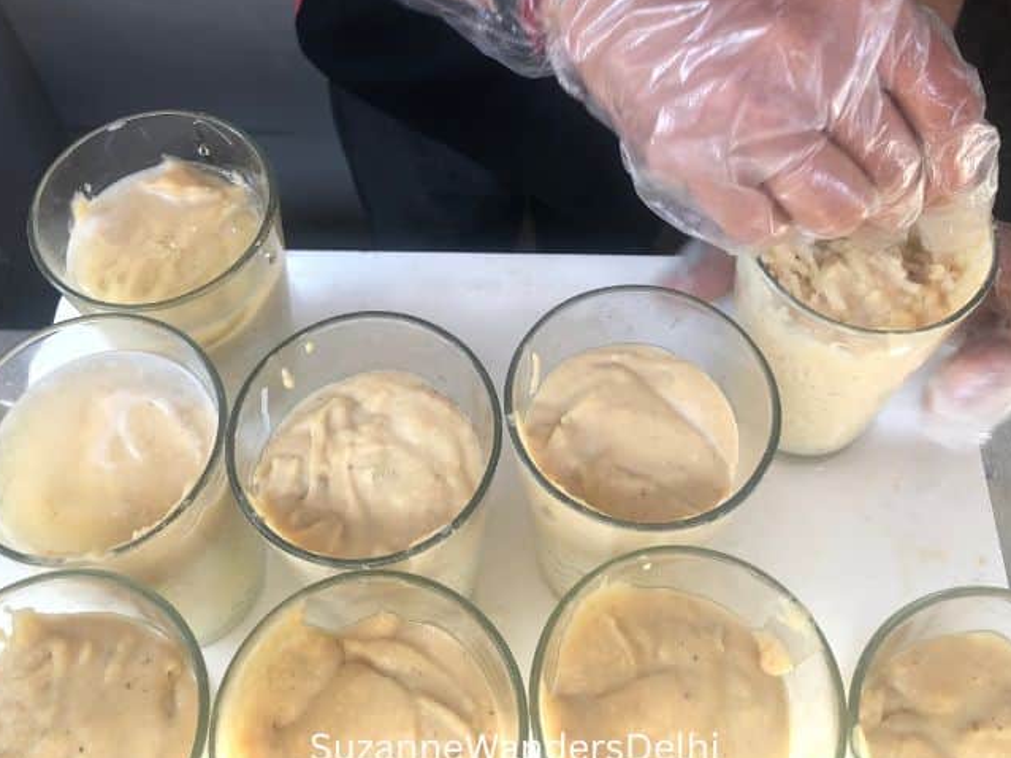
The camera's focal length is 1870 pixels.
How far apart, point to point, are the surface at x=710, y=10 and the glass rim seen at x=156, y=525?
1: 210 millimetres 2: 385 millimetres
1

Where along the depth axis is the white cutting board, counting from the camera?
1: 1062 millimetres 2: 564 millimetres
2

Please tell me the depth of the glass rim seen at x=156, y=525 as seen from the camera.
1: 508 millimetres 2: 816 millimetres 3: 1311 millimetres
1

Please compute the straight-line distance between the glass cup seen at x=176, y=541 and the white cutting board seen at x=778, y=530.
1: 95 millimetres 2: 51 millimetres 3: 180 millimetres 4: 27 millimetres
3

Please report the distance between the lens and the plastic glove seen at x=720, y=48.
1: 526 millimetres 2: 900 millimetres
1

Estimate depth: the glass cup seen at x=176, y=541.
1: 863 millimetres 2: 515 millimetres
2

